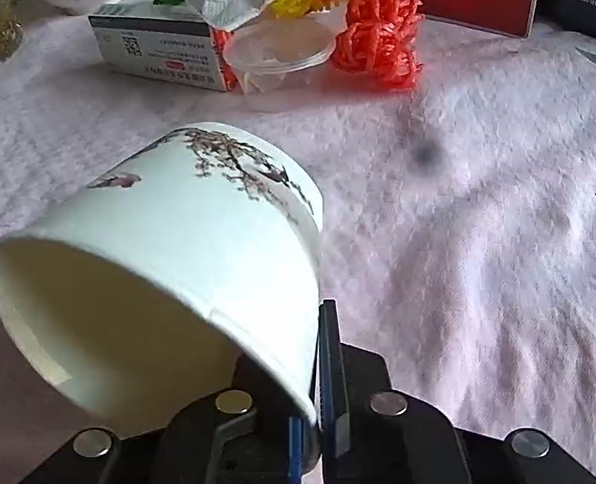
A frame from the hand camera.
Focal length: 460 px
What distance is the white paper cup near 176,244 from the camera at (meters)? Approx. 0.083 m.
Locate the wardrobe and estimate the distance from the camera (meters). No wardrobe visible.
